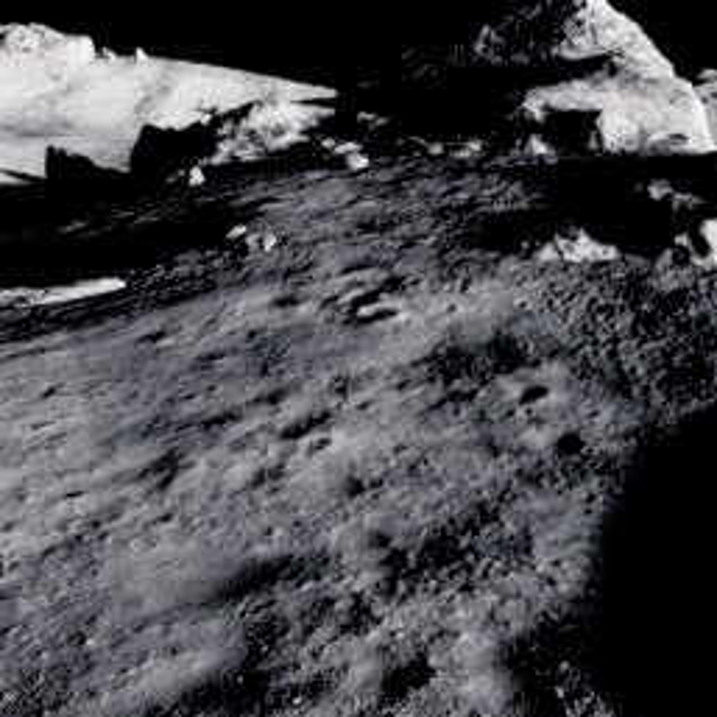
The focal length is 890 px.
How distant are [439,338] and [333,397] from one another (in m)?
3.70

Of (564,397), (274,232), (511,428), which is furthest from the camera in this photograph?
(274,232)

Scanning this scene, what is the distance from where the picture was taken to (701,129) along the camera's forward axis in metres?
35.7

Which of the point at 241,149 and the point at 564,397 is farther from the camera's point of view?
the point at 241,149

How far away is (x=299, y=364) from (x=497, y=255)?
888cm

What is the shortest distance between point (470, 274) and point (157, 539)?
499 inches

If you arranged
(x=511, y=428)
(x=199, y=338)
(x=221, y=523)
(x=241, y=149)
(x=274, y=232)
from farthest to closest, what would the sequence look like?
(x=241, y=149) → (x=274, y=232) → (x=199, y=338) → (x=511, y=428) → (x=221, y=523)

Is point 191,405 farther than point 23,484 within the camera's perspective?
Yes

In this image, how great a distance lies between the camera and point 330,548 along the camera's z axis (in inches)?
339

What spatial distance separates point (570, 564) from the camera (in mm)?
8480

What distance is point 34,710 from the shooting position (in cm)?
617

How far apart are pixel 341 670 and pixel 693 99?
3735 cm

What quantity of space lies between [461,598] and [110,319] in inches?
426

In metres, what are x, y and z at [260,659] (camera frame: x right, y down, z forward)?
(-0.75, 2.35, 6.75)

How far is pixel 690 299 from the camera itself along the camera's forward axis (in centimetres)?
1875

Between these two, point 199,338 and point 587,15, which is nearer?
point 199,338

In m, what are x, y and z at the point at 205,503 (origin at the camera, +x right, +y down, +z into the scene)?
(-1.64, 1.58, 9.52)

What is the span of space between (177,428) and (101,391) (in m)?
1.90

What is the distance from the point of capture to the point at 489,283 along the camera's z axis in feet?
63.7

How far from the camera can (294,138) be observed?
126ft

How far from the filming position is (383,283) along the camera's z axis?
63.0ft

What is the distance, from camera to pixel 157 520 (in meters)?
9.05

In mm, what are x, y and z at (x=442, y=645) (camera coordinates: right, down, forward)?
(683, 2339, 7032)
